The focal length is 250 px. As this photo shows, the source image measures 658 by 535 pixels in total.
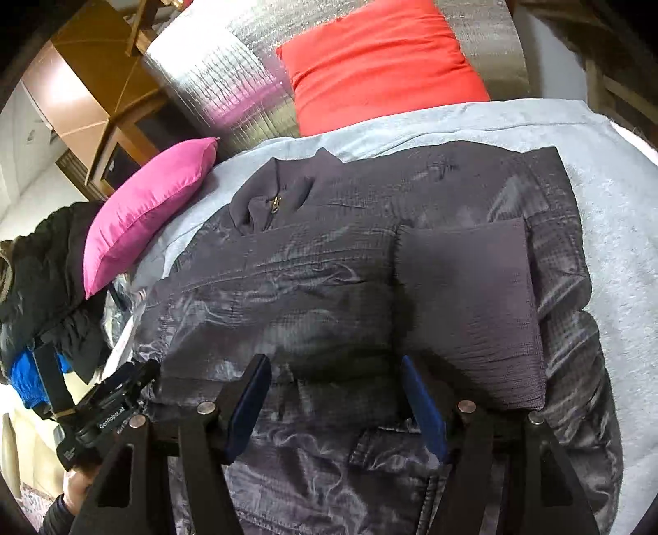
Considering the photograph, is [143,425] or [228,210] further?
[228,210]

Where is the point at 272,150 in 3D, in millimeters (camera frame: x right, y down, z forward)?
(-108, -237, 381)

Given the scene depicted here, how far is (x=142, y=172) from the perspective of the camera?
1.144ft

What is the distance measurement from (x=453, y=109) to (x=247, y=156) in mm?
350

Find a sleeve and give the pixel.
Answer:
(469, 313)

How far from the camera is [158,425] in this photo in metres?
0.063

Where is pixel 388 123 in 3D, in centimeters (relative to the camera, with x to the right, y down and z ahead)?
(8.0, -24.6, 31.3)

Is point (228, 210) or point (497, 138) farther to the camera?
point (228, 210)

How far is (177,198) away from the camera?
36.4 cm

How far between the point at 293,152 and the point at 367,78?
0.747ft

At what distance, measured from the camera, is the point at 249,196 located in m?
0.319

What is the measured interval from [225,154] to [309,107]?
0.501m

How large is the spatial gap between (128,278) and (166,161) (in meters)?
0.343

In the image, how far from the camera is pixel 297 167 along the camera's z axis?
326mm

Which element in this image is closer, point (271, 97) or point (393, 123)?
point (393, 123)

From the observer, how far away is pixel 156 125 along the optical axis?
0.557m

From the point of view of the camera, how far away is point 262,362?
0.343 feet

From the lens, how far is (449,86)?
320 millimetres
